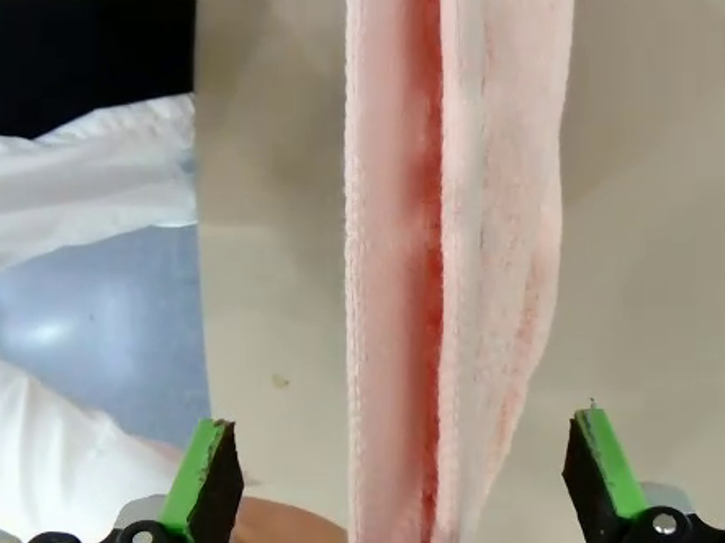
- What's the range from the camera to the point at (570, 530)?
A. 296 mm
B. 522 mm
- B. 522 mm
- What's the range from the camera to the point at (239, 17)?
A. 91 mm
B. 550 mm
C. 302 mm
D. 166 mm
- B. 550 mm
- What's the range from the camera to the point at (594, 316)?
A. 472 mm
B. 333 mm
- A. 472 mm
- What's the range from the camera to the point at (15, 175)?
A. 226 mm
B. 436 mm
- B. 436 mm
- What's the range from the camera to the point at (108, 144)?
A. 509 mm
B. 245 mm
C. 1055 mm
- A. 509 mm
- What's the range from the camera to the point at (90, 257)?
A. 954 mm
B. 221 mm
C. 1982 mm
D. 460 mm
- C. 1982 mm
